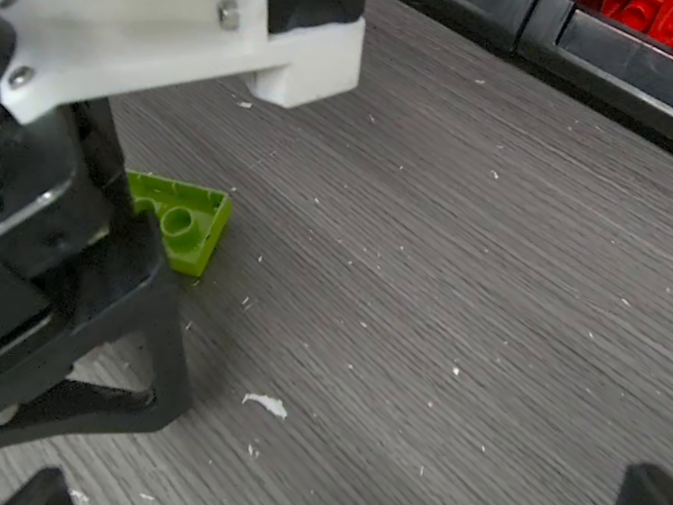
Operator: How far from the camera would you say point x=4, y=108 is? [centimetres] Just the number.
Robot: 13.1
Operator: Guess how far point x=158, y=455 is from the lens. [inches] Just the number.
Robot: 8.7
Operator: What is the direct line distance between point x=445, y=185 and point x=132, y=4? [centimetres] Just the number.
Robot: 16.3
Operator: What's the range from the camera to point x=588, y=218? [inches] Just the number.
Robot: 9.9
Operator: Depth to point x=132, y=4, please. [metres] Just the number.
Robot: 0.132
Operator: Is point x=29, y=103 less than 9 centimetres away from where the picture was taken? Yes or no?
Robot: no
